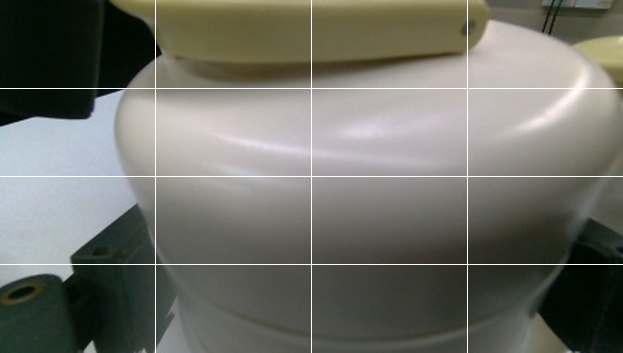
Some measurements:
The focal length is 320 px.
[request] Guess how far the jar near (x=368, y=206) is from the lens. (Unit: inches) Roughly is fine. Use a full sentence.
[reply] The camera is separated from the jar near (x=368, y=206) by 2 inches.
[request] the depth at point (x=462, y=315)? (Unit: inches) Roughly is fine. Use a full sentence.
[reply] From the lens, point (x=462, y=315) is about 2 inches away.
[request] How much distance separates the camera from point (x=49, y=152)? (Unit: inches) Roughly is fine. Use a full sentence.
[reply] The estimated depth of point (x=49, y=152) from the camera is 10 inches.
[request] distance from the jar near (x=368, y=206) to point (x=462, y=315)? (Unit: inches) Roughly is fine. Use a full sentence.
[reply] Measured in 3D, the distance from the jar near (x=368, y=206) to point (x=462, y=315) is 1 inch.
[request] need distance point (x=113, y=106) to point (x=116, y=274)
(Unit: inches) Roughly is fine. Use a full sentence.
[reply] Point (x=116, y=274) lies at a distance from point (x=113, y=106) of about 13 inches.
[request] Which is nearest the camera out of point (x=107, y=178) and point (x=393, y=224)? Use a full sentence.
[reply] Of point (x=107, y=178) and point (x=393, y=224), the camera is closer to point (x=393, y=224).
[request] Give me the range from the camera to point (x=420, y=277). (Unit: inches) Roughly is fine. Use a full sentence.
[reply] Measured from the camera, point (x=420, y=277) is 2 inches away.
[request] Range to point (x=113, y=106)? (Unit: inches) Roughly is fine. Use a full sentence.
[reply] From the viewpoint of this photo, point (x=113, y=106) is 13 inches away.
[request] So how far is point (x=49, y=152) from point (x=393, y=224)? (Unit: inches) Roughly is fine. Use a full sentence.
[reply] The vector from point (x=49, y=152) to point (x=393, y=224) has a length of 12 inches.
